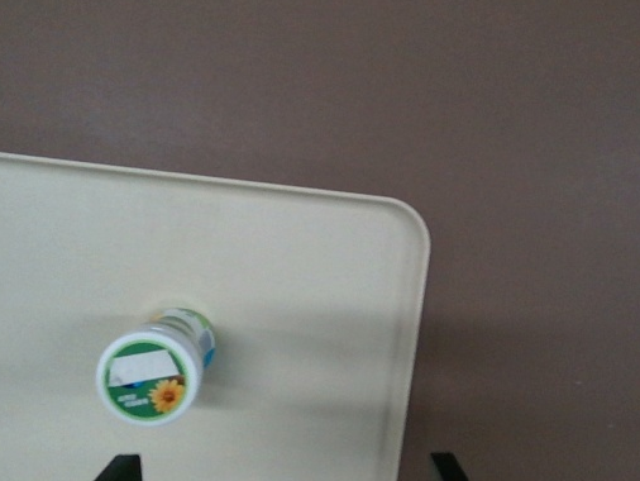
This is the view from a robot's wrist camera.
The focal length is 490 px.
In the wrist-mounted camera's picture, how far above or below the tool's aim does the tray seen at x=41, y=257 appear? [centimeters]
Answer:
Up by 5.2 cm
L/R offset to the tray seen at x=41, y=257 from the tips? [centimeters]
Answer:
Left by 18.2 cm
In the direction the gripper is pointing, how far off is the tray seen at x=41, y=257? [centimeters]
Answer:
Approx. 18.5 cm
